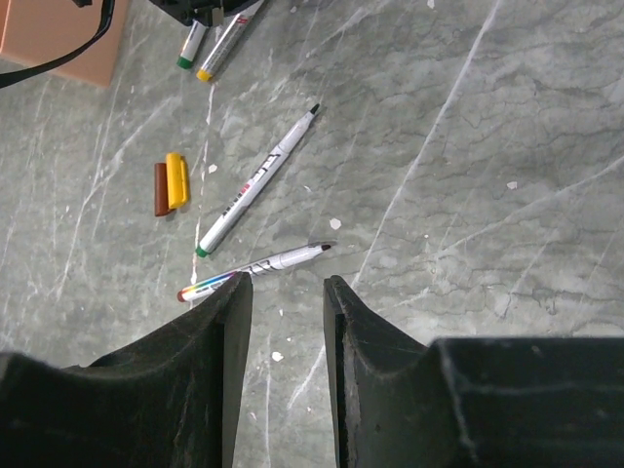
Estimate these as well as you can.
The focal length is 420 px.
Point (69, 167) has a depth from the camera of 42 centimeters.
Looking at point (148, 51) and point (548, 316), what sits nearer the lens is point (548, 316).
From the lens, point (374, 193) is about 24 centimeters away.
